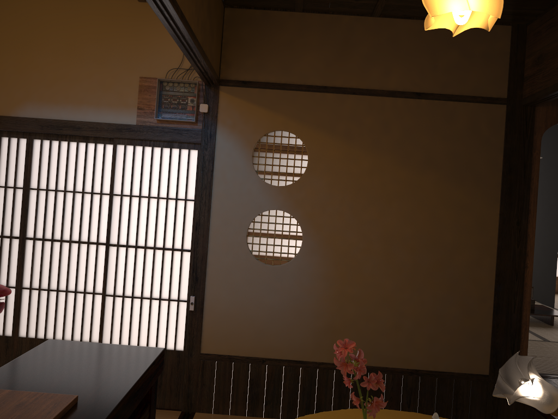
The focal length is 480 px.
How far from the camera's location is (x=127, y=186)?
5.56 metres

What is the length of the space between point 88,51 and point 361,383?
10.4 feet

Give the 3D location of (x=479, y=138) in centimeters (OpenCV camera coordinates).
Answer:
(149, -42, 359)

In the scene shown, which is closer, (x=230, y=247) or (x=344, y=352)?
(x=344, y=352)

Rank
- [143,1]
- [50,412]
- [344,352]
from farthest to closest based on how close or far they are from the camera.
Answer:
[143,1] → [344,352] → [50,412]

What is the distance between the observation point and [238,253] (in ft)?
11.8

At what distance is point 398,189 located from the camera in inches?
142

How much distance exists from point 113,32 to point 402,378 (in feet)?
11.1

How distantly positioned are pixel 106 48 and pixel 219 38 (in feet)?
2.87

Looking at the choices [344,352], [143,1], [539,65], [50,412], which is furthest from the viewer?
[143,1]

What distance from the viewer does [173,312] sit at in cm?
532

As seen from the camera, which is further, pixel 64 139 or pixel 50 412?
pixel 64 139

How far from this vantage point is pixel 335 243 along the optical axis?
3.60 meters

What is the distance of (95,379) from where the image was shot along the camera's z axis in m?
1.63

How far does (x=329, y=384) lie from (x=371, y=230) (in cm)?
118

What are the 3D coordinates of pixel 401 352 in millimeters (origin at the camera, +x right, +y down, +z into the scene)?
(907, 1160, 3582)

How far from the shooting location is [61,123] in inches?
143

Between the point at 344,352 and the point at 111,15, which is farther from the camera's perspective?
the point at 111,15

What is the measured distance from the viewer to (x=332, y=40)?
11.9 ft

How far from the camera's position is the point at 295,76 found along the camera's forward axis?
362 centimetres

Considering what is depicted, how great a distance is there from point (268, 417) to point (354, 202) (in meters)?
1.72

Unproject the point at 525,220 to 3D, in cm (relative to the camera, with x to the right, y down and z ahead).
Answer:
(182, 19, 357)

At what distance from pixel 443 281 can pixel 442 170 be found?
0.82 m
